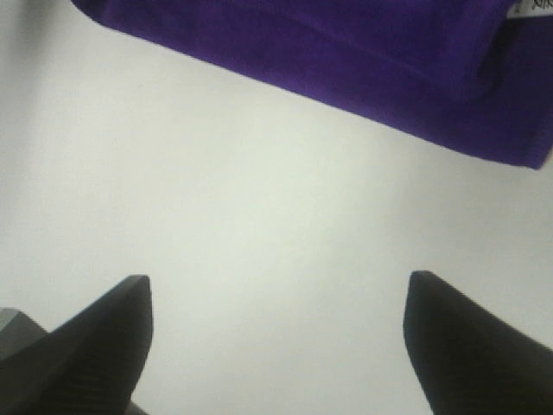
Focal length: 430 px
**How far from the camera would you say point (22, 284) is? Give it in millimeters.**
383 millimeters

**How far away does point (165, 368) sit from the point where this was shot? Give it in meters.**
0.335 meters

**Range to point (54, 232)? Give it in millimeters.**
354 millimeters

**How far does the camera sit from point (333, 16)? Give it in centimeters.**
22.8 centimeters

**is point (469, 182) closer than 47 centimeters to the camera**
yes

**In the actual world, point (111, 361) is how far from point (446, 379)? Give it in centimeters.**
7.4 centimeters

